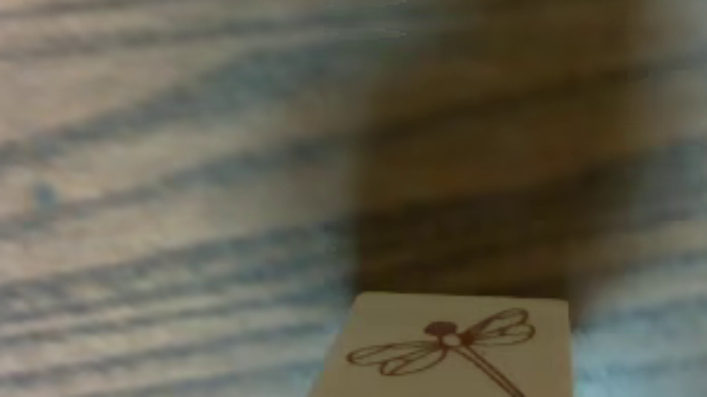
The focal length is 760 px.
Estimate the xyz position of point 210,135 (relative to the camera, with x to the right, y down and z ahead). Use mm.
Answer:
(-20, -9, 112)

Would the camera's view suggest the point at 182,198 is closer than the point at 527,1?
No

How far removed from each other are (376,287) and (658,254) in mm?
41

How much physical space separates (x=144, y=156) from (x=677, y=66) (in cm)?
7.6

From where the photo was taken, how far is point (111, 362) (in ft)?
0.425

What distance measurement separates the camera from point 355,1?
0.101 metres

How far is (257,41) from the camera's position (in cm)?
10.6

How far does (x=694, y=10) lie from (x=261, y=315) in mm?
76

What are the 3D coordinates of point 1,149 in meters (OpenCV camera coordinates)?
(-0.051, -0.007, 0.121)

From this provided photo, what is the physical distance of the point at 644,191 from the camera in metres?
0.100

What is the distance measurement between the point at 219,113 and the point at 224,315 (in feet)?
0.105

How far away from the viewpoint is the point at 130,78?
112 mm

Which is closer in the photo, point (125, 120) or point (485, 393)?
point (485, 393)

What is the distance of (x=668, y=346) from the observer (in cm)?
10.7

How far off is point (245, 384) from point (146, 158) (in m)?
0.039

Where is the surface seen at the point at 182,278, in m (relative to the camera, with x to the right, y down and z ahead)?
(-0.025, 0.012, 0.121)

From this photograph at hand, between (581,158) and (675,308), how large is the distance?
0.027m

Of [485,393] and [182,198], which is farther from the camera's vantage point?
[182,198]

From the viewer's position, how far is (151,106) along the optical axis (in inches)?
4.45

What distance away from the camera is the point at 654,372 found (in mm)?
109

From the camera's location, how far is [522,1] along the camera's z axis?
0.096 metres
